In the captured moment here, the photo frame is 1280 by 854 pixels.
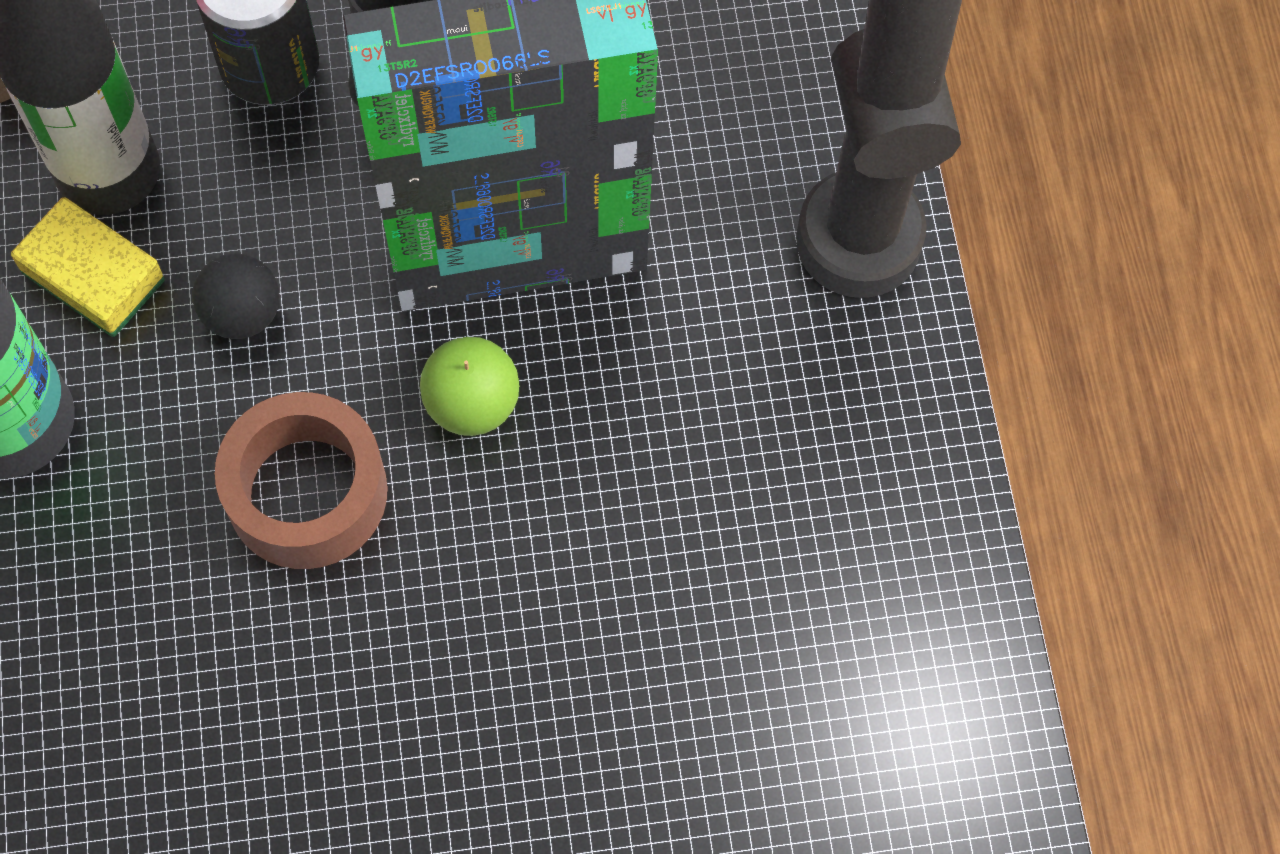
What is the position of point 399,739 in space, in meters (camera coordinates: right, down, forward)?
(-0.156, 0.203, 1.348)

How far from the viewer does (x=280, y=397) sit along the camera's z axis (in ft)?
4.53

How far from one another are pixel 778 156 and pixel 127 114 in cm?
46.1

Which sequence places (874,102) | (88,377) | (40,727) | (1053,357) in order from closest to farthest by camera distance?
(874,102), (40,727), (88,377), (1053,357)

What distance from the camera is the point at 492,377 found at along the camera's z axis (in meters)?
1.38

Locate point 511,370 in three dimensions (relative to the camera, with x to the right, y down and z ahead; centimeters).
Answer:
(-8.6, -3.8, 139.4)

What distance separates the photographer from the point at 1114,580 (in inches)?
90.93

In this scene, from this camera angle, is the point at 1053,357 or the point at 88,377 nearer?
the point at 88,377

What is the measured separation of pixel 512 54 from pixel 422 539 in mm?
361

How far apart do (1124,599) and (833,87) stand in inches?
38.25

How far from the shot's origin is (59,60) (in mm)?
1304

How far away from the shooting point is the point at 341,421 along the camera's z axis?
1376mm

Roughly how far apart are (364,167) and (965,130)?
118.9 centimetres

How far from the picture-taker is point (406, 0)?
4.988 ft

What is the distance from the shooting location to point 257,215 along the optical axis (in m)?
1.49

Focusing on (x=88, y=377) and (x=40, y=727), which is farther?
(x=88, y=377)

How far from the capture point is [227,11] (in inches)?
55.85

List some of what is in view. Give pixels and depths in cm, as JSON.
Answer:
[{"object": "box", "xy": [507, 141], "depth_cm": 126.6}, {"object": "sponge", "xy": [88, 266], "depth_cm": 143.3}]
